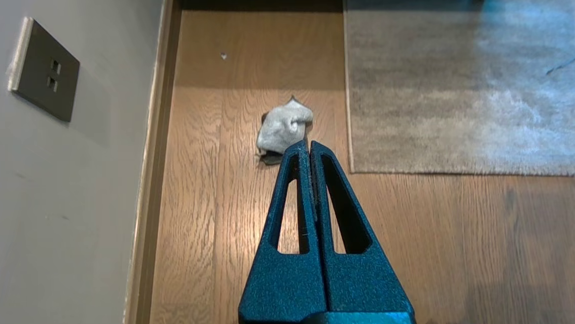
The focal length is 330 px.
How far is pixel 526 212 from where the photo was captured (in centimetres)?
69.3

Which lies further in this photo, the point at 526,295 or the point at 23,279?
the point at 526,295

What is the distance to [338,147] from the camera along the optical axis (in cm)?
71.3

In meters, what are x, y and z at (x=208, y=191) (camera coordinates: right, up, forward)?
(-0.167, -0.063, 0.689)

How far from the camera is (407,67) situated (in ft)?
2.51

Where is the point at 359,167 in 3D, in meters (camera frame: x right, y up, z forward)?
(0.152, -0.012, 0.706)

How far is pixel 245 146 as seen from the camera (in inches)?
28.24

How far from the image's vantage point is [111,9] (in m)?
0.50

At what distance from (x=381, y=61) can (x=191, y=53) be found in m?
0.44

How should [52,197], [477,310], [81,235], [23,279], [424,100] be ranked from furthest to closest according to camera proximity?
[424,100] → [477,310] → [81,235] → [52,197] → [23,279]

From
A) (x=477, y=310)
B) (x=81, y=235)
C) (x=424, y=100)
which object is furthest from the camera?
(x=424, y=100)

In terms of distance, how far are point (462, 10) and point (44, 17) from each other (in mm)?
846

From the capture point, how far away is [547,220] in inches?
27.12

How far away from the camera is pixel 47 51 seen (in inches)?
13.91

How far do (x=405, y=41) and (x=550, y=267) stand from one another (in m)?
0.56

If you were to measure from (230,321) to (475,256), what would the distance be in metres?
0.50

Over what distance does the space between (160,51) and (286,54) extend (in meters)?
0.28

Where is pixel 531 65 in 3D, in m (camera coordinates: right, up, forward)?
(0.561, 0.221, 0.774)

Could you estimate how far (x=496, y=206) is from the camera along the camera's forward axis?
0.69 metres

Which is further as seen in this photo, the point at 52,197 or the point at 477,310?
the point at 477,310

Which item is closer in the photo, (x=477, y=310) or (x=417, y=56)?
(x=477, y=310)

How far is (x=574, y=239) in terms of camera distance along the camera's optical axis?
67.8 centimetres

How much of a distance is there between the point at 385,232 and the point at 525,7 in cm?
65.3
